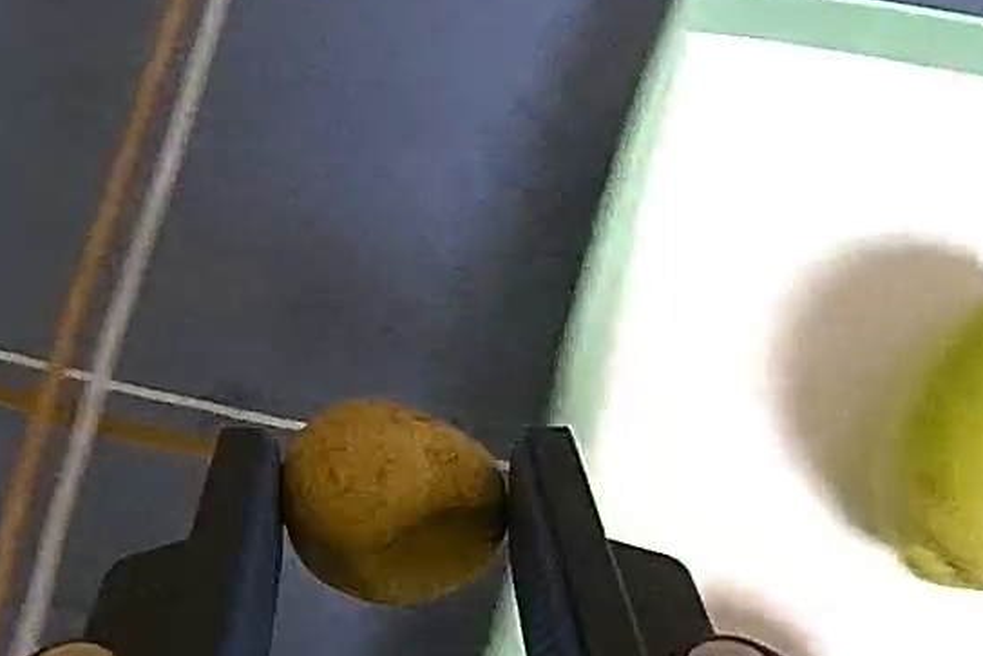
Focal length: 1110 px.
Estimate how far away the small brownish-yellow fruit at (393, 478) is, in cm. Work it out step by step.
Actual span ≈ 2.2 cm
Endpoints: (393, 403), (393, 604)
Apparent span = 604 - 403 = 201 px
Distance = focal length · actual span / apparent span = 1110 · 2.2 / 201 = 12.1 cm
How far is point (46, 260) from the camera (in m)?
0.220
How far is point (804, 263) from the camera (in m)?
0.187
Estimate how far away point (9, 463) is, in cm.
20.1
